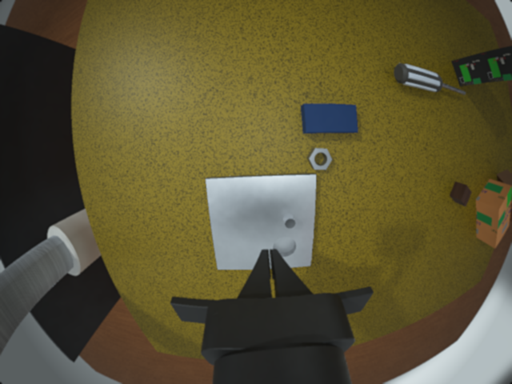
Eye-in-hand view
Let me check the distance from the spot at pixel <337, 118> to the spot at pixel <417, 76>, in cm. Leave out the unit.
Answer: 11
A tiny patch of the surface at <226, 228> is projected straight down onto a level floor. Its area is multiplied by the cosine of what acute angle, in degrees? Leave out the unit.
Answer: 0
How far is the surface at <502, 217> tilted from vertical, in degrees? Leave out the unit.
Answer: 90
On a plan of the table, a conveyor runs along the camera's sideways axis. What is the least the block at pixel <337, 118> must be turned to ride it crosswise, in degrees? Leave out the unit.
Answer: 84
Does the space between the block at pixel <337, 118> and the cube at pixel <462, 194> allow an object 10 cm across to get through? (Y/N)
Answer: Y
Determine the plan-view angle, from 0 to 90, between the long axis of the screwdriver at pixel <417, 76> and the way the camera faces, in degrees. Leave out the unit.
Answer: 83
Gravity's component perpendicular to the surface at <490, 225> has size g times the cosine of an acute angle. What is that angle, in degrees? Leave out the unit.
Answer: 90
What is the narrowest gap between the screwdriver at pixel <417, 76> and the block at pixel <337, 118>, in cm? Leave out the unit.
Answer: 7
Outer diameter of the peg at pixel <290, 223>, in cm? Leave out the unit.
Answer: 1
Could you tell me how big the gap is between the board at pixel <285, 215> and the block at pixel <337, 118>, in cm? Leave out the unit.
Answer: 4
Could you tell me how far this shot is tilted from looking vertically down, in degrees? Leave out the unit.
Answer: 14
